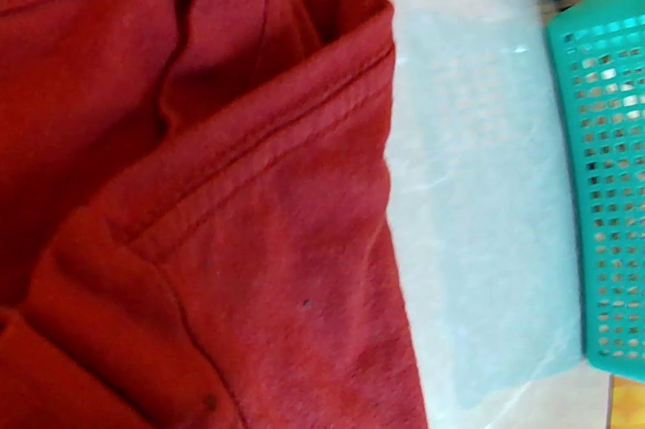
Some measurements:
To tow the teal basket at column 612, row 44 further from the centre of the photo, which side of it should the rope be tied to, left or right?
right
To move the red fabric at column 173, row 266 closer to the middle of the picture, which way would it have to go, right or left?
right
